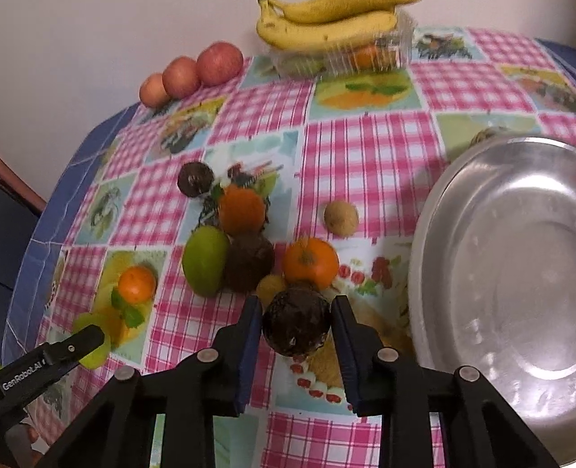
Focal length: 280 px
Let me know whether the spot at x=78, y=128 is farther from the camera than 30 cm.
yes
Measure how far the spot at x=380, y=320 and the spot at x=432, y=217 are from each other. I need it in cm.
7.1 cm
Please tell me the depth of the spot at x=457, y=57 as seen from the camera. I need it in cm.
25.2 cm
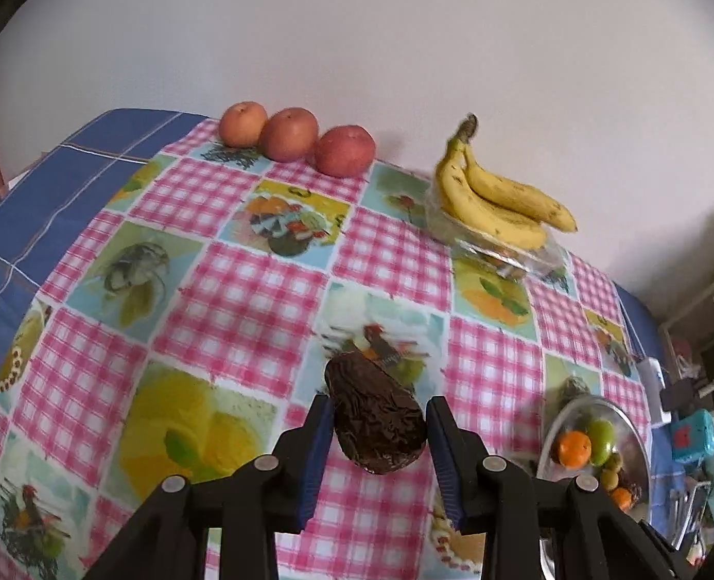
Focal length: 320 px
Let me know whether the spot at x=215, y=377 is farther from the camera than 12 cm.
yes
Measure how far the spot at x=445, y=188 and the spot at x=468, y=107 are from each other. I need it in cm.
16.9 cm
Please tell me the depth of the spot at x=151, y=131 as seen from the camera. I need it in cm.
38.6 cm
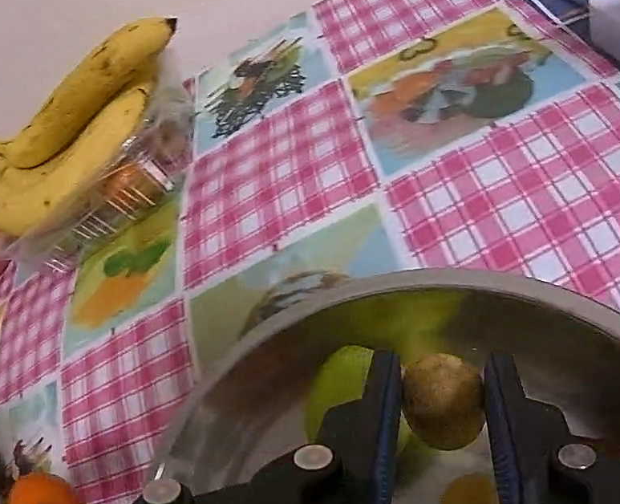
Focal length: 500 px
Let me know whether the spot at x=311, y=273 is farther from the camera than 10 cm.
yes
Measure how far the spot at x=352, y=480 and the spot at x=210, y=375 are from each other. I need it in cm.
13.1 cm
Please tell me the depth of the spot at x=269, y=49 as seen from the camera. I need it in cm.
38.0 cm
